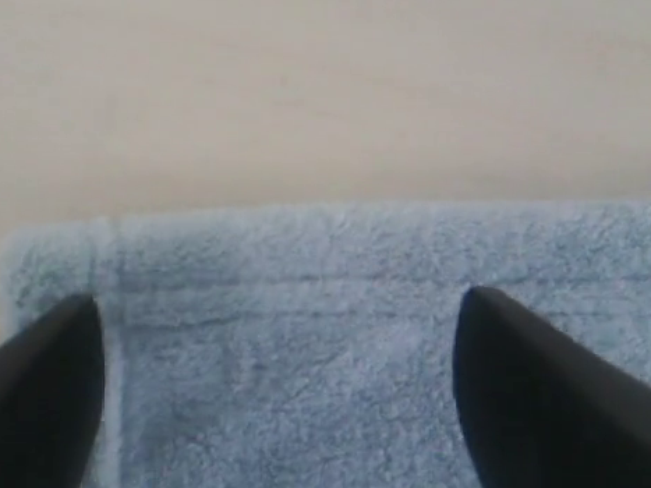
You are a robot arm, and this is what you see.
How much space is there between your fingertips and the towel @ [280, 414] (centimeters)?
2 centimeters
